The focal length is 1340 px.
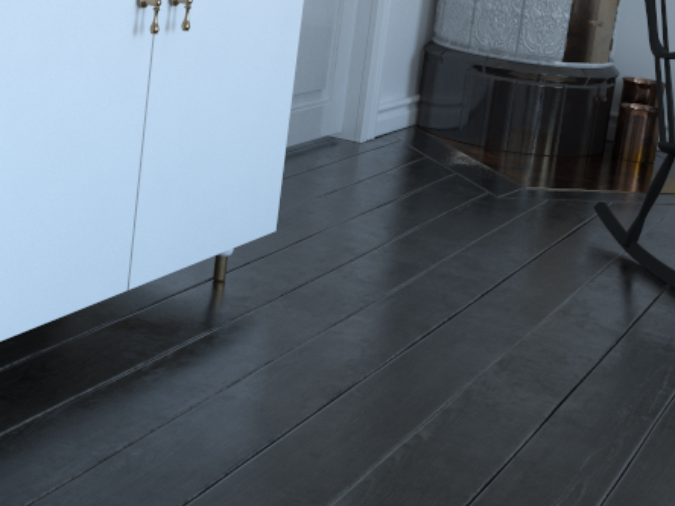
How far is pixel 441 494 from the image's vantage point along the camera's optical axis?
215cm

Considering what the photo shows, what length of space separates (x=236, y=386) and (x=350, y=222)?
128cm

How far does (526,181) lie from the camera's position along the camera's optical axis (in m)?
4.50

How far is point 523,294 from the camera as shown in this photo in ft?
10.7

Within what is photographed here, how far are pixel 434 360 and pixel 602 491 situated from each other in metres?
0.57

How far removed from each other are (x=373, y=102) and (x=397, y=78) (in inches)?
11.2

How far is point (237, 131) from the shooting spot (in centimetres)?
278

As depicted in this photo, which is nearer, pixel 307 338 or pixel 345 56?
pixel 307 338

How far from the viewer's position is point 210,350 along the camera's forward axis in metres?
2.62

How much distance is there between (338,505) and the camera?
2.07 m

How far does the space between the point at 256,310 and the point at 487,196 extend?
4.94ft

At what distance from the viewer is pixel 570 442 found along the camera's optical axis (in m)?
2.42

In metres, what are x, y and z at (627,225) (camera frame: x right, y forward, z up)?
(0.87, 4.07, 0.09)

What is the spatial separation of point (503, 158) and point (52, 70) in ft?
9.45

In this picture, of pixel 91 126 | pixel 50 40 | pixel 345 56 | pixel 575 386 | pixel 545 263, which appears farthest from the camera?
pixel 345 56

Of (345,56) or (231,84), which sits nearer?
(231,84)

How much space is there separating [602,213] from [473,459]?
1.73 meters

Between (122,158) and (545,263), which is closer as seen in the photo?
(122,158)

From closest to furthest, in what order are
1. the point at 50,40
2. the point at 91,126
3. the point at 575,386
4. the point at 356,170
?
the point at 50,40, the point at 91,126, the point at 575,386, the point at 356,170

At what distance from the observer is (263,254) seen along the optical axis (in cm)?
329

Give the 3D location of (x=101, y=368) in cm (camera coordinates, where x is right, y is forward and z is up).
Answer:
(-43, 247, -21)

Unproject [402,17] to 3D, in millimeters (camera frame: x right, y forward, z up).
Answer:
(242, 4955, 881)

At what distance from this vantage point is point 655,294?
3402 millimetres
